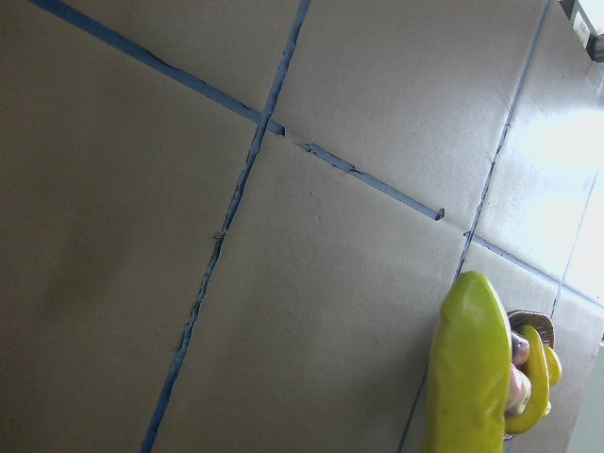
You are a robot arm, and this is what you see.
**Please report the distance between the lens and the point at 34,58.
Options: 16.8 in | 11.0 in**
11.0 in

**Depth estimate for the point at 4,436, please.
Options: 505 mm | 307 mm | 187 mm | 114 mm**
307 mm

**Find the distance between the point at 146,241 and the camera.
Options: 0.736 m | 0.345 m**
0.345 m

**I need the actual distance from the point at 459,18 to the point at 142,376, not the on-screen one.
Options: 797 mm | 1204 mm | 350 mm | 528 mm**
528 mm

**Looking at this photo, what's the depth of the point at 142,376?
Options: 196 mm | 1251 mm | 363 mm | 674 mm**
363 mm

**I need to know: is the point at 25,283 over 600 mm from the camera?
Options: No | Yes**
No

